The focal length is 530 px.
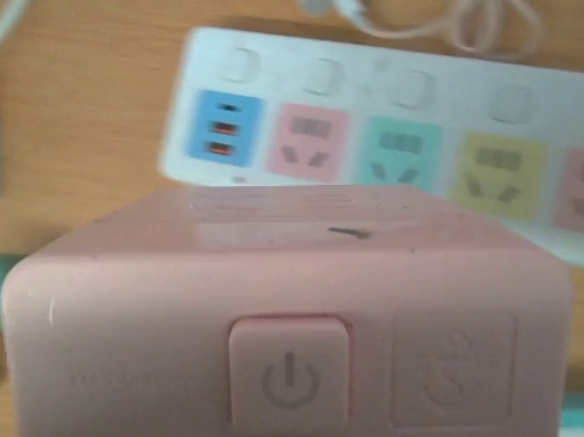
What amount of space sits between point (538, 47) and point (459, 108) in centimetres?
6.1

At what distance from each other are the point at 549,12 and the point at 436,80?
2.88 inches

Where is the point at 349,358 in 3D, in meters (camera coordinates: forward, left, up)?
(0.052, -0.006, -0.014)

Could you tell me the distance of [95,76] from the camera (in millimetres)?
313

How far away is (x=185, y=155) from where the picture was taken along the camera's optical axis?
26.0 cm

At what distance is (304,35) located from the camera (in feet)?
0.93

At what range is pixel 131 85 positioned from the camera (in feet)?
1.00

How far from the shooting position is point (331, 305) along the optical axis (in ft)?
0.17

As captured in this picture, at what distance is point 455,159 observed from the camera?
22.9 cm

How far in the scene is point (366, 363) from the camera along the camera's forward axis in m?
0.05

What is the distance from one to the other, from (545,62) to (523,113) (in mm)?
47

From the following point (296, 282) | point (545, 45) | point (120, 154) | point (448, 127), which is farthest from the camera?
point (120, 154)

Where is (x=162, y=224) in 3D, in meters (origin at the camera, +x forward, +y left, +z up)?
(0.068, 0.017, -0.001)

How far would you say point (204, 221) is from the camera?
0.07 meters

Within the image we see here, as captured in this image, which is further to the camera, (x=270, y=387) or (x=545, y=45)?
(x=545, y=45)

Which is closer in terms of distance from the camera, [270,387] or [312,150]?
[270,387]

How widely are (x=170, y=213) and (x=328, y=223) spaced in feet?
0.08

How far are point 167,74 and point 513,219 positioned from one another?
198 millimetres

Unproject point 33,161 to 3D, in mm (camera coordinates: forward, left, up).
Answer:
(317, 155, 34)

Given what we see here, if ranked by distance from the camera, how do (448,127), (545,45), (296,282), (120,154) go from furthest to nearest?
(120,154)
(545,45)
(448,127)
(296,282)

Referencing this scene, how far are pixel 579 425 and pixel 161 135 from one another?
245 mm

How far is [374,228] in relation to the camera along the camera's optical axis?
0.211ft

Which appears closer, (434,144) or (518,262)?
(518,262)
